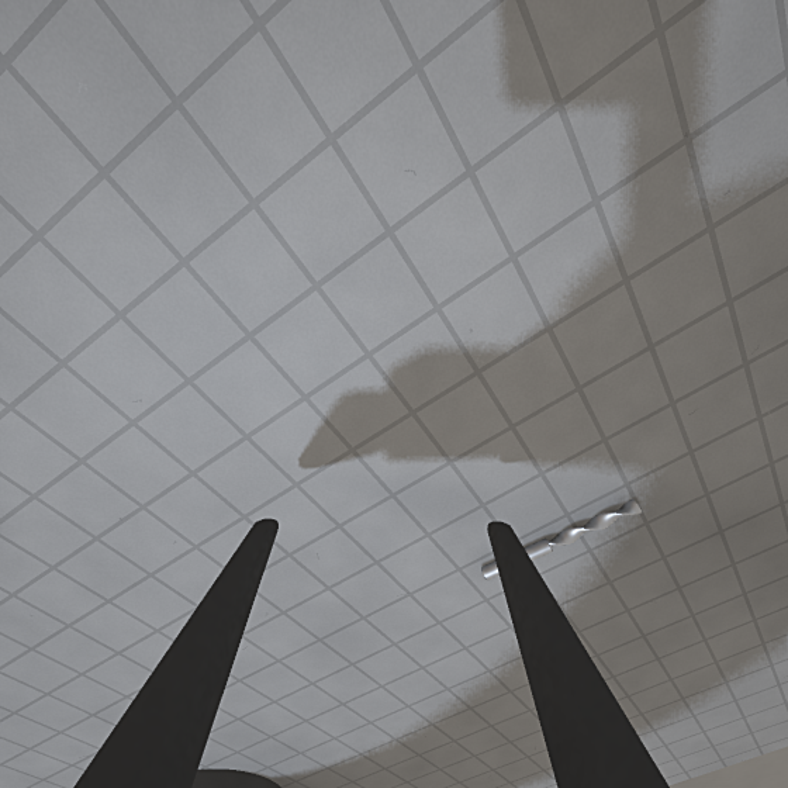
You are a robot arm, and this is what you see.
[INFO] the drill bit left-right offset relative to the gripper (mm): 76 right
[INFO] lateral gap from the fingertips to pixel (425, 643) (mm): 19 right
[INFO] jaw tip to pixel (56, 787) distance (mm): 303
[INFO] planar gripper move to pixel (693, 652) (mm): 167 right / 130 down
[INFO] fingers-to-pixel (425, 643) vertical offset, gripper frame (mm): 108 down
[INFO] measured depth of the drill bit (mm): 156
[INFO] tool tip to pixel (425, 643) along axis (mm): 26
